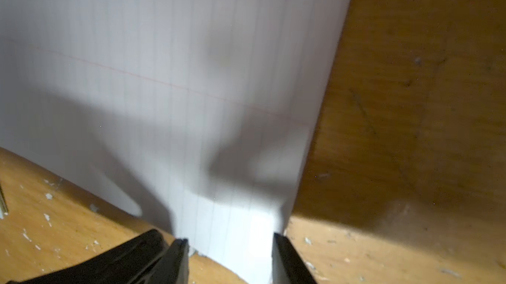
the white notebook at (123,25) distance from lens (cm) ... 10
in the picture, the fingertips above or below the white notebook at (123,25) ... below
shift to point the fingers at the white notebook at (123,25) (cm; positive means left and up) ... +4, +7
